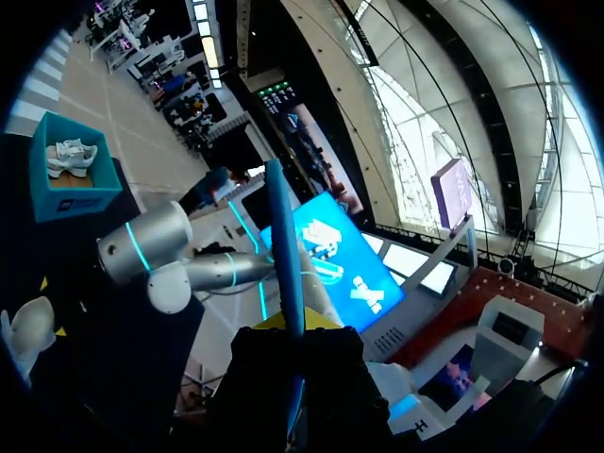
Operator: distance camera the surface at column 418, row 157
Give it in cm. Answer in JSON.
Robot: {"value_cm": 442.1}
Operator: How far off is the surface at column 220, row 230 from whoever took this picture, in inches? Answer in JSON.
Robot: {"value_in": 188.1}
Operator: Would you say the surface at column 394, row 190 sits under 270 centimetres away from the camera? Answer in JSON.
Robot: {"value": false}
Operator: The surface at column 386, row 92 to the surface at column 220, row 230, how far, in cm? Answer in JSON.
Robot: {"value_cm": 586.8}
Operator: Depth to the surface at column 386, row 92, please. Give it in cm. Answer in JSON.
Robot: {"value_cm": 418.2}
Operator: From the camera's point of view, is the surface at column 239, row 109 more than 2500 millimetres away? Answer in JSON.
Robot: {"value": true}
